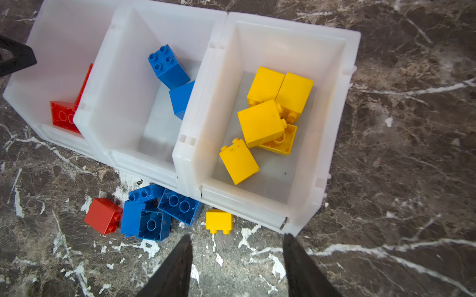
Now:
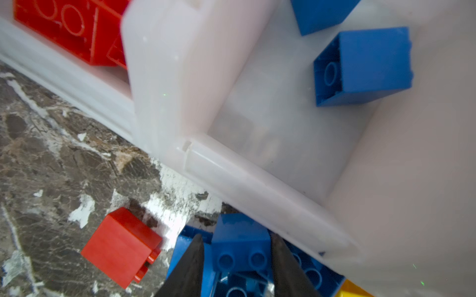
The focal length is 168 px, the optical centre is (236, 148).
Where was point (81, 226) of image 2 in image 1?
[86, 212]
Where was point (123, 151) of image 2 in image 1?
[102, 169]
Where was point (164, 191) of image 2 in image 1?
[122, 184]
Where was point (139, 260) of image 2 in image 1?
[109, 219]
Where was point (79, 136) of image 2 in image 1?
[83, 167]
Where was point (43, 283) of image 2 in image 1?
[71, 247]
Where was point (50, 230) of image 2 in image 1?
[73, 218]
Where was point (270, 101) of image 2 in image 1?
[164, 126]
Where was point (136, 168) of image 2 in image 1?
[108, 176]
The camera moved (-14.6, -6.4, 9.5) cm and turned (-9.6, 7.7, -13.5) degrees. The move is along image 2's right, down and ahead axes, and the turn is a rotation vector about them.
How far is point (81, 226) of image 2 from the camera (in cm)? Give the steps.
Same point in image 1: (86, 212)
Lens distortion: small
Corrected for the turn = (86, 212) rotated by (9.6, -7.7, 13.5) degrees = (37, 146)
Parallax in y = 146 - 226 = -80 px
Pixels from centre = 146 - 148 = -2 px
Depth = (focal length * move down - pixels from centre * move ahead) / parallax = (168 * (-6.4) - (-2) * 9.5) / (-80) = (-1075.2 - (-19)) / (-80) = -1056.2 / (-80) = 13.2 cm
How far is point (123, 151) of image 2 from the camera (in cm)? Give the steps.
Same point in image 1: (102, 169)
Lens distortion: small
Corrected for the turn = (102, 169) rotated by (9.6, -7.7, 13.5) degrees = (61, 103)
Parallax in x = 61 - 123 = -62 px
Pixels from centre = 61 - 236 = -175 px
Depth = (focal length * move right - pixels from centre * move ahead) / parallax = (168 * (-14.6) - (-175) * 9.5) / (-62) = (-2452.8 - (-1662.5)) / (-62) = -790.3 / (-62) = 12.7 cm
